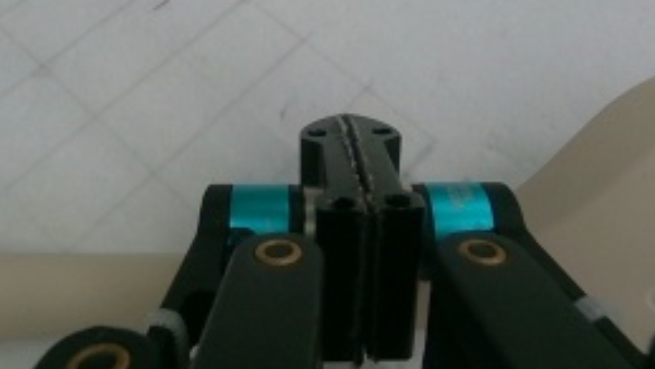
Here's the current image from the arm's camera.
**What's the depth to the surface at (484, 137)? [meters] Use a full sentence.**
The camera sees the surface at (484, 137) at a depth of 0.126 metres.

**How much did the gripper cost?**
Can't tell from the photo

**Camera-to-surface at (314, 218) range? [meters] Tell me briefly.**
The camera depth at the surface at (314, 218) is 0.075 metres.

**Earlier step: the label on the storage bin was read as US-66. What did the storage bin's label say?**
US-66

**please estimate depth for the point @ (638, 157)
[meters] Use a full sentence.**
Relative to the camera, the point @ (638, 157) sits at a depth of 0.101 metres.

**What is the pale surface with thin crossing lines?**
Possibly a tabletop or tiled floor

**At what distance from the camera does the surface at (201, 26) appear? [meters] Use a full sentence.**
The estimated depth of the surface at (201, 26) from the camera is 0.129 metres.

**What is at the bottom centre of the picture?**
A black robot gripper

